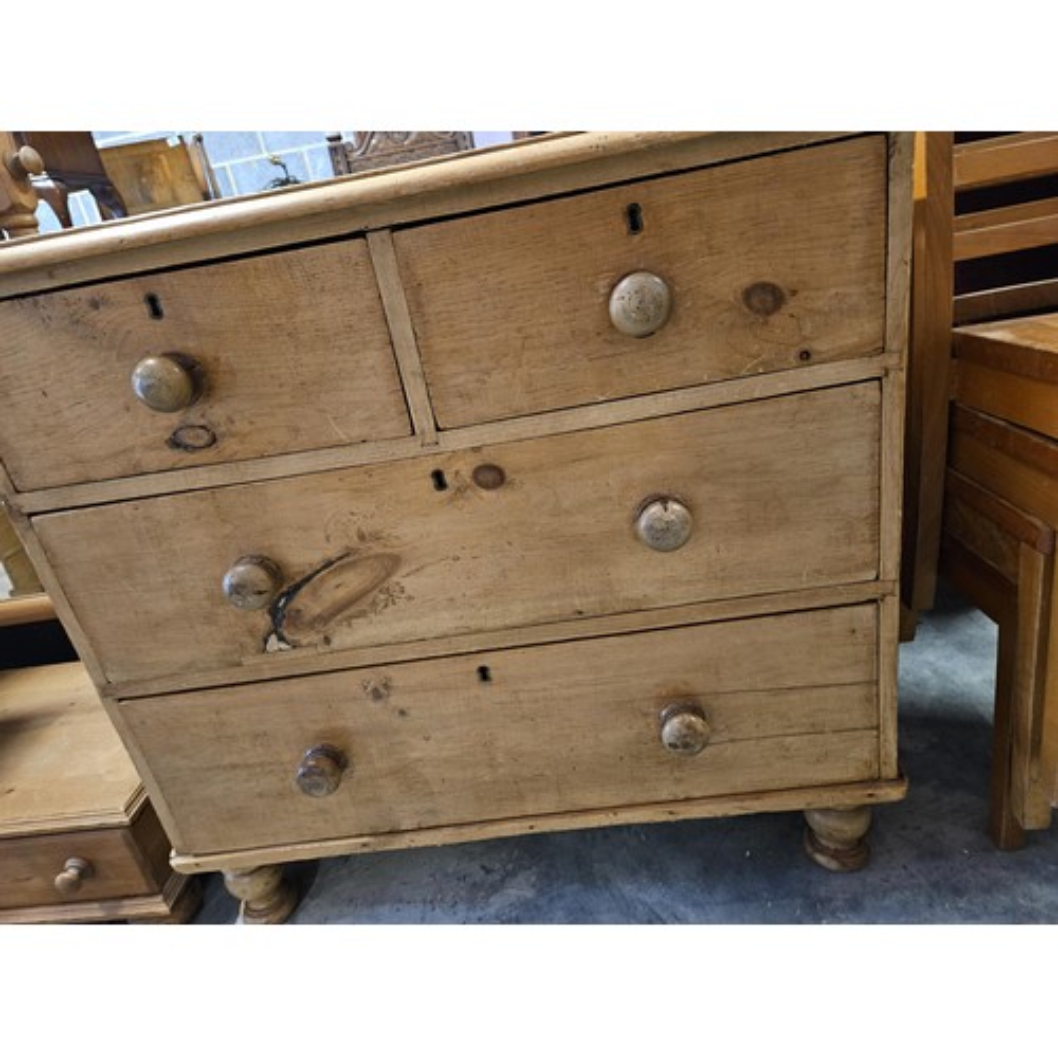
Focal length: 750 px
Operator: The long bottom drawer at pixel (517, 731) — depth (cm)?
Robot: I'd say 84.5 cm.
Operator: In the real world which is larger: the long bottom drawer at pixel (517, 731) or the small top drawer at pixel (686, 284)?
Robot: bigger is the long bottom drawer
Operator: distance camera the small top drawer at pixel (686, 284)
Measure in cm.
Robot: It's about 67.1 cm away.
